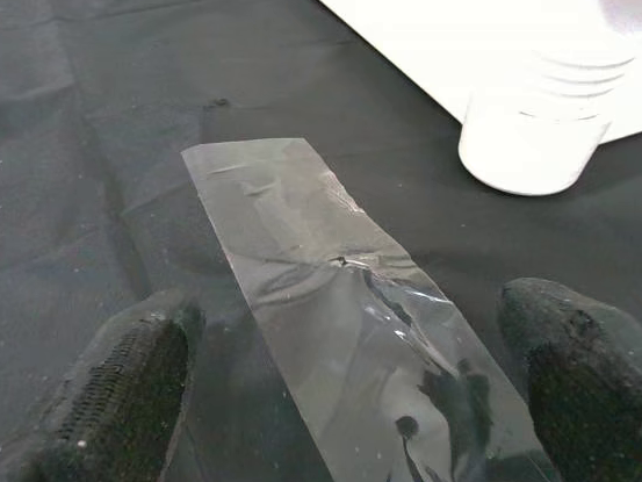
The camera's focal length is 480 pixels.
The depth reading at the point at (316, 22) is 0.310 meters.
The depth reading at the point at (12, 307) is 0.148 meters.
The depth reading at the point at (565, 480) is 0.076 meters.
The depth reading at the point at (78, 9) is 0.318 meters.
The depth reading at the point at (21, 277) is 0.157 meters.
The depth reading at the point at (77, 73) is 0.258 meters.
